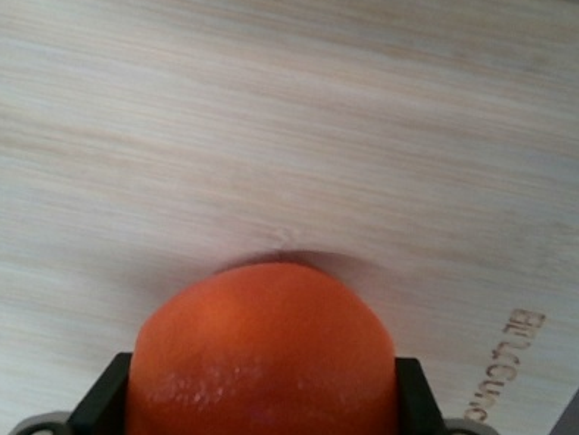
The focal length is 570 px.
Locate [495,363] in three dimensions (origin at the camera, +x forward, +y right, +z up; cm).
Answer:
(17.9, 6.4, -4.5)

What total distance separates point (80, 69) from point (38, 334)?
9.5 centimetres

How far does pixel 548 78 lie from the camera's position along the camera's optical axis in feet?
0.425

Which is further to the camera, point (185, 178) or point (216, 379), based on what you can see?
point (185, 178)

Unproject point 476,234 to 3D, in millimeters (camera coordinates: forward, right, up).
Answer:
(154, 51, -4)

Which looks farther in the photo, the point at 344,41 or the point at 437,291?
the point at 437,291

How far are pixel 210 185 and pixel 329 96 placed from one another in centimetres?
4.1

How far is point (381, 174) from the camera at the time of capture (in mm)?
147

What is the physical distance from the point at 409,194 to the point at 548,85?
0.043 metres

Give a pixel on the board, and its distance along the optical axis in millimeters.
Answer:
[268, 90], 138 millimeters

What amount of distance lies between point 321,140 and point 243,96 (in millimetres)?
22

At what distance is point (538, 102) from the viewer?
0.435ft

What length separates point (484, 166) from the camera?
5.62 inches

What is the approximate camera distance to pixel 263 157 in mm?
147

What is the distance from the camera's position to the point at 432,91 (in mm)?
134

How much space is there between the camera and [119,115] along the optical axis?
14.5cm

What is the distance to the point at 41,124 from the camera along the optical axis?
14.8 cm
